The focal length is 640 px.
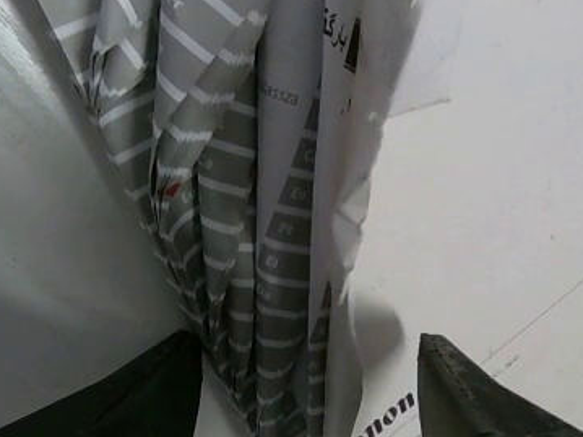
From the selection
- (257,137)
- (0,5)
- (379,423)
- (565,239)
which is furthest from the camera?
(565,239)

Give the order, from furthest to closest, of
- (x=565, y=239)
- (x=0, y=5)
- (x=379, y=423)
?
(x=565, y=239) → (x=379, y=423) → (x=0, y=5)

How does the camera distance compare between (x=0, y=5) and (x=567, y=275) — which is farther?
(x=567, y=275)

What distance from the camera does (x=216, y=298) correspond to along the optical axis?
14.5cm

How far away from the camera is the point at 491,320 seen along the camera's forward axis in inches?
8.07

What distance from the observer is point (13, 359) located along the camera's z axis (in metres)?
0.134

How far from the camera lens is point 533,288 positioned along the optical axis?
211 mm

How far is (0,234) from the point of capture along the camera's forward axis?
0.127m

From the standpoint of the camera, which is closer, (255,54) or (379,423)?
(255,54)

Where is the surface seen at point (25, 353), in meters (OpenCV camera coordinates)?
(-0.056, 0.029, 0.135)

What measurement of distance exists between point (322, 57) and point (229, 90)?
2.0cm

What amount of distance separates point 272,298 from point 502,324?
0.097 m

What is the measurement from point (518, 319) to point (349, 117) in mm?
114

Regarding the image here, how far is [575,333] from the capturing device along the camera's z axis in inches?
9.11

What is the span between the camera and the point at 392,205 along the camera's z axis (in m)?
0.171

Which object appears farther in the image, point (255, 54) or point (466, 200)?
point (466, 200)

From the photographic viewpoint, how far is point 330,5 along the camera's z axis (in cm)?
12.8

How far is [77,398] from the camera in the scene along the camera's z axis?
10.0cm

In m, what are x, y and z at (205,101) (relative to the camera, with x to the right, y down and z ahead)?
(-0.016, -0.022, 0.125)

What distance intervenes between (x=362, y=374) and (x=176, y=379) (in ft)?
0.198

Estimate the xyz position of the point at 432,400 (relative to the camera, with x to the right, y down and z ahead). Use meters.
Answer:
(0.027, 0.035, 0.118)
